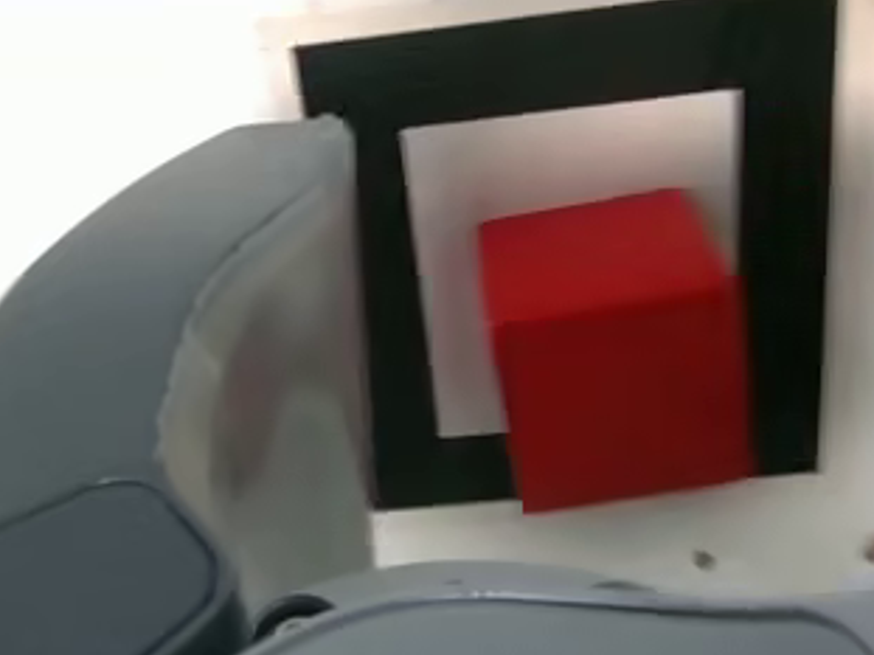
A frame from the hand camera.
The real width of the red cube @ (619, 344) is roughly 0.040m.
